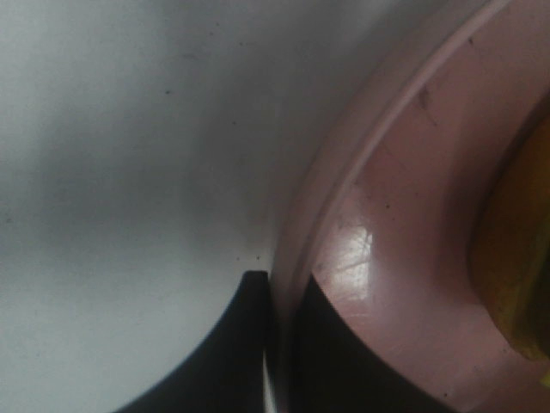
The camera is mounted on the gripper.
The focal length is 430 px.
the burger seen at (516,259) range from camera: 13.9 centimetres
the pink plate seen at (404,198)/pixel (441,376) farther from lens: pixel (441,376)
lens-to-pixel (221,169) distance: 13.4 centimetres
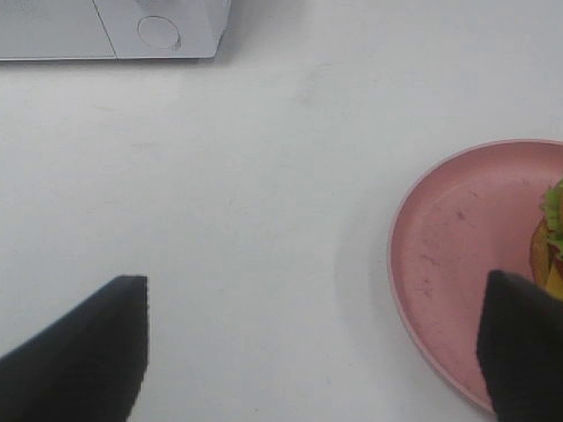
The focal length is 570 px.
pixel (171,46) range from camera: 51.0 centimetres
pixel (33,173)/the round pink plate seen at (449,246) farther from lens: pixel (33,173)
lens-to-pixel (131,35) distance: 50.4 centimetres
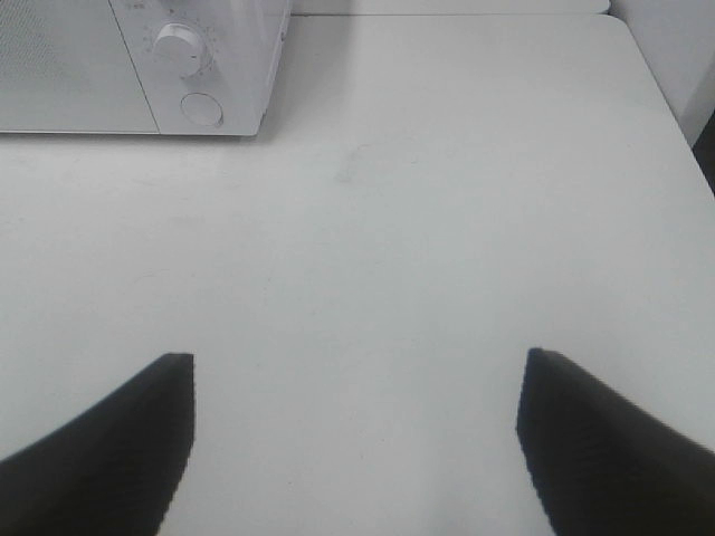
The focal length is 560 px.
the microwave seen at (146,67) range from camera: 47.2 centimetres
pixel (37,82)/pixel (358,423) farther from lens: pixel (37,82)
lens-to-pixel (149,335) distance: 40.0 centimetres
